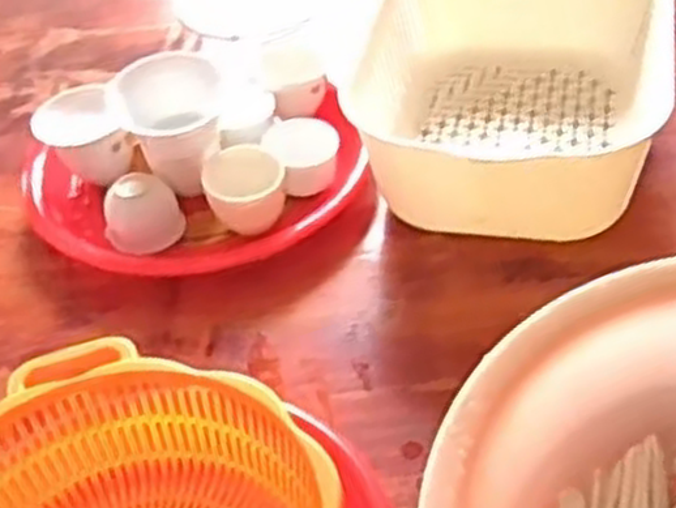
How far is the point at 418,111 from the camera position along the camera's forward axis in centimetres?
80.1

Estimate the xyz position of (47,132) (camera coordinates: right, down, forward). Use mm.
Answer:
(-205, -86, 717)

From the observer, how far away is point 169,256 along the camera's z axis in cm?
70.3

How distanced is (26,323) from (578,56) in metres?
0.477

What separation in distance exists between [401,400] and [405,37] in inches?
12.62

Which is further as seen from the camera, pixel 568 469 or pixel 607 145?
pixel 607 145

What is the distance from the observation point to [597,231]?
2.166ft

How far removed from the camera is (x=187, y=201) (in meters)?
0.729

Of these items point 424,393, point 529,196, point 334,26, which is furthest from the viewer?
point 334,26

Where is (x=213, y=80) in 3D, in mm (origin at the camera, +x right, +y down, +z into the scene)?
(-90, -126, 723)

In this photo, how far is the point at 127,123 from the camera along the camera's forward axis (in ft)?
2.300

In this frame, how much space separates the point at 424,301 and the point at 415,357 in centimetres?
4.8

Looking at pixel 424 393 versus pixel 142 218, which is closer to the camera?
pixel 424 393

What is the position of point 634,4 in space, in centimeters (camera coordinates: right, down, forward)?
(24.1, -20.2, 78.0)

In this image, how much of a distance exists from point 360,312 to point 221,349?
0.312ft

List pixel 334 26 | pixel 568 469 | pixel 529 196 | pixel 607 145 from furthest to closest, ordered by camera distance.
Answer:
pixel 334 26 > pixel 607 145 > pixel 529 196 > pixel 568 469

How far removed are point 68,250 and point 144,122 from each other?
105 millimetres

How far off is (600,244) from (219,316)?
0.263m

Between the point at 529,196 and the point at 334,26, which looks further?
the point at 334,26

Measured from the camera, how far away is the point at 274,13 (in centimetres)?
92.3

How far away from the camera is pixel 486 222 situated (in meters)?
0.682

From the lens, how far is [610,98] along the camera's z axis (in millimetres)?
781

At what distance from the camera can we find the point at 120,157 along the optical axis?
0.745 meters
